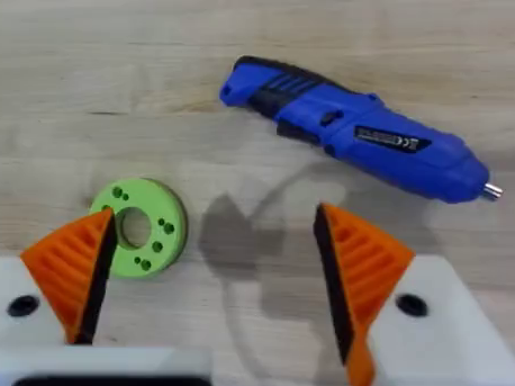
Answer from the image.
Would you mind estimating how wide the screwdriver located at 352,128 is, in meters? Around 0.050 meters, I'd say.
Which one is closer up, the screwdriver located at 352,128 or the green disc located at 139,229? the screwdriver
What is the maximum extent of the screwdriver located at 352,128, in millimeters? I'd put the screwdriver located at 352,128 at 222 millimeters.
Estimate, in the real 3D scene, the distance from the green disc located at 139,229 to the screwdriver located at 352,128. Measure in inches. About 7.9 inches.
